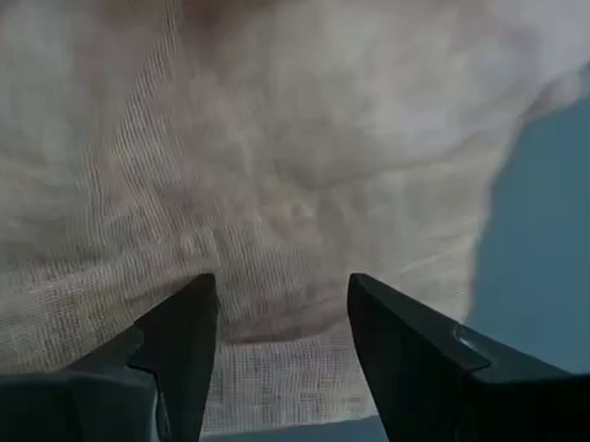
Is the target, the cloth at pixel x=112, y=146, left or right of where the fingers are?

left

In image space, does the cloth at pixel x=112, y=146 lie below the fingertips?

no

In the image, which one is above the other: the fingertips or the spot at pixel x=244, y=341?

the fingertips

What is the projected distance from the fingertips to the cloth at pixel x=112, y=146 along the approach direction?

12 mm

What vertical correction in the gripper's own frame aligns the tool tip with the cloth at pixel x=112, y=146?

up: 39 mm

